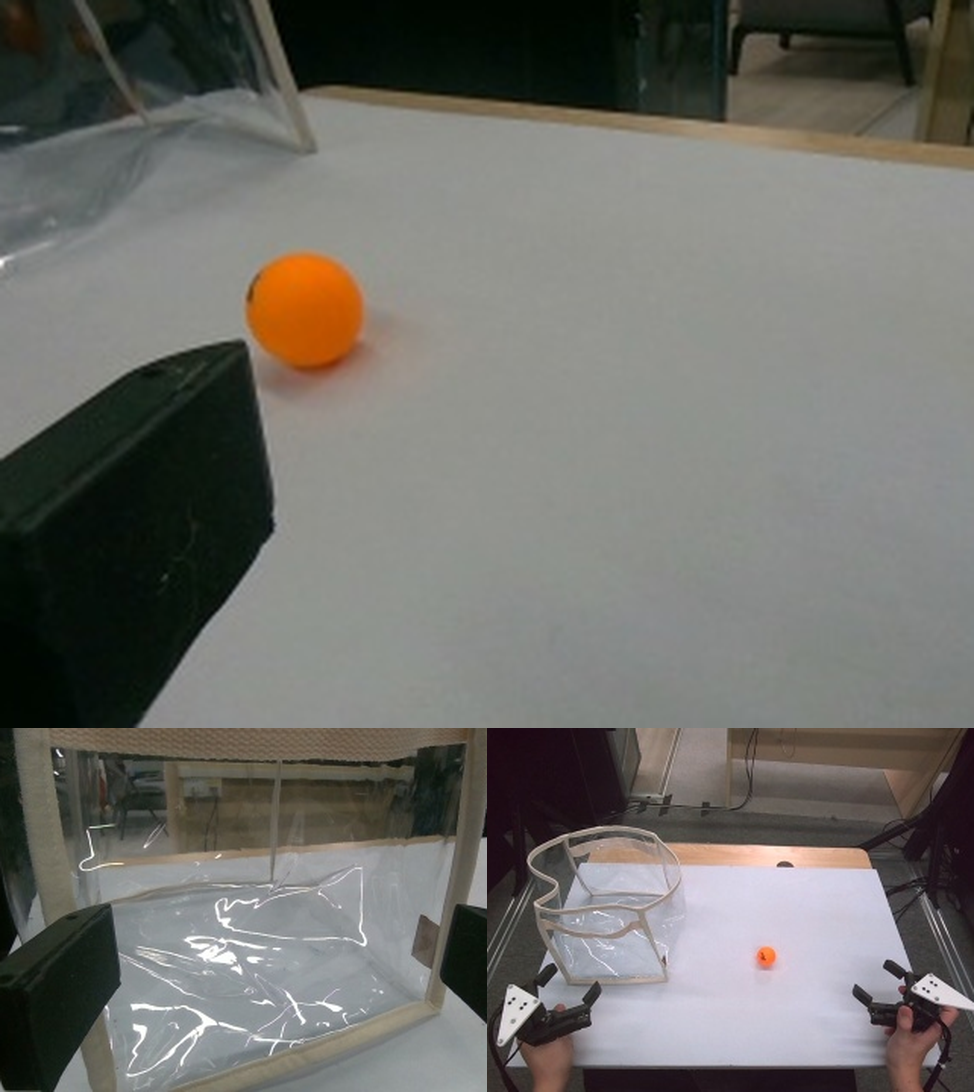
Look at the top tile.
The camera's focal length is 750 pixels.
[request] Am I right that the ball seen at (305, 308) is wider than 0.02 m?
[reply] yep
